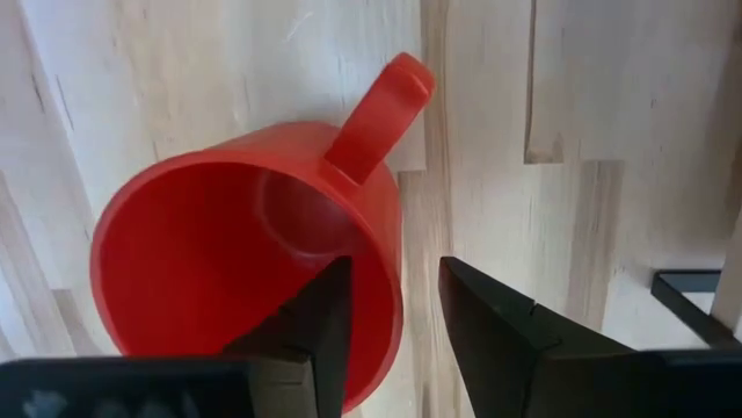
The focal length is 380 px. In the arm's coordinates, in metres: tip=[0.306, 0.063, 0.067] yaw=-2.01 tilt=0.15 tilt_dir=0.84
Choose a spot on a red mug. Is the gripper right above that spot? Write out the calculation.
Red mug: at (230, 221)
Where the gripper would land: (415, 194)
Error right in the image ~ -0.079 m
Error up in the image ~ -0.005 m
Image right, in the arm's axes = (cos(yaw), sin(yaw)) = (cos(-2.01), sin(-2.01)) = (-0.425, -0.905)
Image up, in the arm's axes = (-sin(yaw), cos(yaw)) = (0.905, -0.425)
Move = error right * image right + error up * image up = -0.079 * (-0.425, -0.905) + (-0.005) * (0.905, -0.425) = (0.029, 0.074) m
Goal = tip + move = (0.306, 0.063) + (0.029, 0.074) = (0.335, 0.137) m
Length of the move = sqrt(0.029**2 + 0.074**2) = 0.079 m
Lined up (within 0.02 m)? 0.079 >= 0.02, so no
